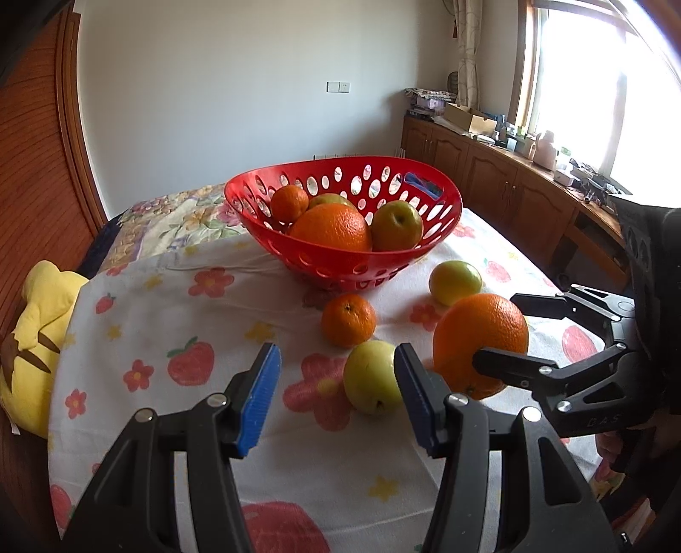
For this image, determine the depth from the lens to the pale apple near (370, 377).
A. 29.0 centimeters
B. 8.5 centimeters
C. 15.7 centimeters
C
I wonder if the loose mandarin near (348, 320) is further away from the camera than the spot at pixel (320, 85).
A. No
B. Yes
A
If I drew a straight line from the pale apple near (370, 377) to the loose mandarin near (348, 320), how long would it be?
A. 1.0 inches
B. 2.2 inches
B
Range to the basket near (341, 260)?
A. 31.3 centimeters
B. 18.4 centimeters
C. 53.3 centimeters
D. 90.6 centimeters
B
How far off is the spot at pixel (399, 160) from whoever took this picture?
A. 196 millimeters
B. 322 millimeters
B
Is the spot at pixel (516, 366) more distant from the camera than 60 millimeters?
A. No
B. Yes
B
